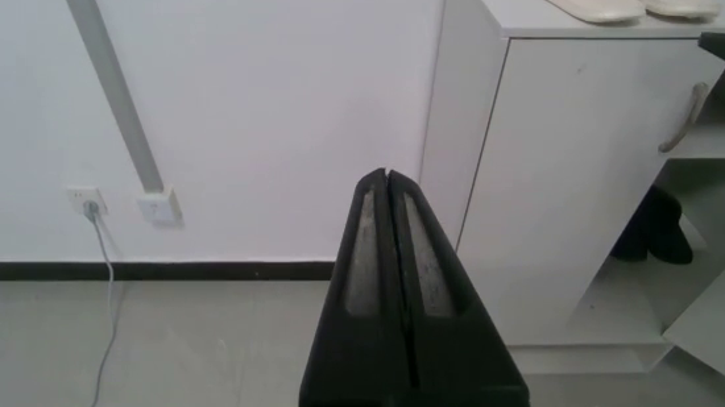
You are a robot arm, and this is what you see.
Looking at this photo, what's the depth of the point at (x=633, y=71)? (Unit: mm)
408 millimetres

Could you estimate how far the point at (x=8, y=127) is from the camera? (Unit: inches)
26.6 inches

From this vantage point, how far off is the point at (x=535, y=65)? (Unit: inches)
15.5 inches

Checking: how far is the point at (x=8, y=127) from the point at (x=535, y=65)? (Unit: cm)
79.0 centimetres

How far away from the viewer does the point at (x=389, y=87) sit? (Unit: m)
0.669 metres

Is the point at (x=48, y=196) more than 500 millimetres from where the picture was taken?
yes

